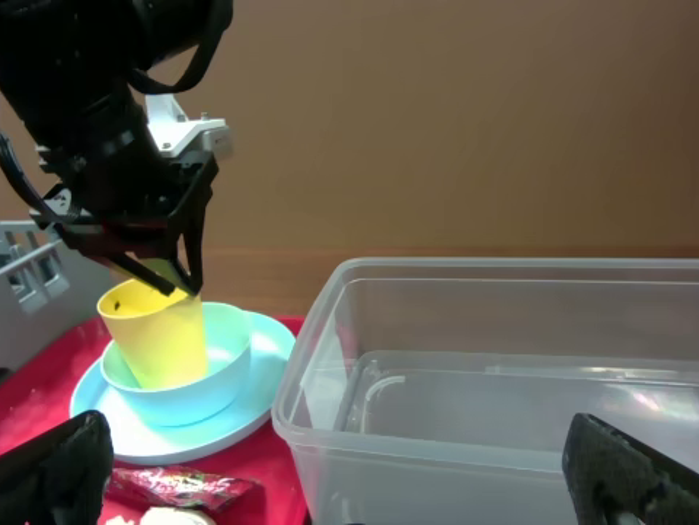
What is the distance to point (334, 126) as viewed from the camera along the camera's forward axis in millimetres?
578

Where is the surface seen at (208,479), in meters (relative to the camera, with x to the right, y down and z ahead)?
(-0.088, 0.135, 0.293)

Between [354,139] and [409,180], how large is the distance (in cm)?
8.5

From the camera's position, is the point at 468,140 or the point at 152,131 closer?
the point at 152,131

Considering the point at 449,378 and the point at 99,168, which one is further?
the point at 449,378

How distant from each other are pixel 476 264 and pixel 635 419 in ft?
0.487

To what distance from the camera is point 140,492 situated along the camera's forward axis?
28.9cm

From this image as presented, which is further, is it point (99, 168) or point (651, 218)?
point (651, 218)

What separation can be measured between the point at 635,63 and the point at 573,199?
0.506 feet

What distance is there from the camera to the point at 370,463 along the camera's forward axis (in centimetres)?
21.0

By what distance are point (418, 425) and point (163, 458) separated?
17.4 centimetres

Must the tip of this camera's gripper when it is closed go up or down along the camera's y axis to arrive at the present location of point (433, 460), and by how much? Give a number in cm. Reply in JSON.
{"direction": "down", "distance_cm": 4.7}

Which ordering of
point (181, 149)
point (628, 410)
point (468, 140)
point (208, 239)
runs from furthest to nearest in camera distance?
point (208, 239), point (468, 140), point (628, 410), point (181, 149)

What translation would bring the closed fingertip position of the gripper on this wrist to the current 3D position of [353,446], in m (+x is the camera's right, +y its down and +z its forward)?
(0.004, 0.046, 0.113)

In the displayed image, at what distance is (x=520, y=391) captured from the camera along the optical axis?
35.7 cm

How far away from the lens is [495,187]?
578 mm

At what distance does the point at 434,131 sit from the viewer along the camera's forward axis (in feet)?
1.839

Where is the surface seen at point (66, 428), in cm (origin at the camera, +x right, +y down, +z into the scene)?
(-4.9, 2.9, 8.1)

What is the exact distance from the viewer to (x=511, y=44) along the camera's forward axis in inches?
19.89

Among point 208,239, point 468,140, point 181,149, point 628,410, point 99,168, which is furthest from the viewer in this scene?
point 208,239

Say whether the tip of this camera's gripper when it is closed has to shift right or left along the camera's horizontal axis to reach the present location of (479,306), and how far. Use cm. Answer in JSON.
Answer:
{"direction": "right", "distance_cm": 9.9}

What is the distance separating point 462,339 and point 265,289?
26.5 cm

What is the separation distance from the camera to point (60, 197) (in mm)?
281

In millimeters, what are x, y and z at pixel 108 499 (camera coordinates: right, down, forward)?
(-154, 151, 297)

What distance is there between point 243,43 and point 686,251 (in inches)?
22.94

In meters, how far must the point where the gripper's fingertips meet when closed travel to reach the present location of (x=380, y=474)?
0.140

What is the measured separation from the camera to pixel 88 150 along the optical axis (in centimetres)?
23.7
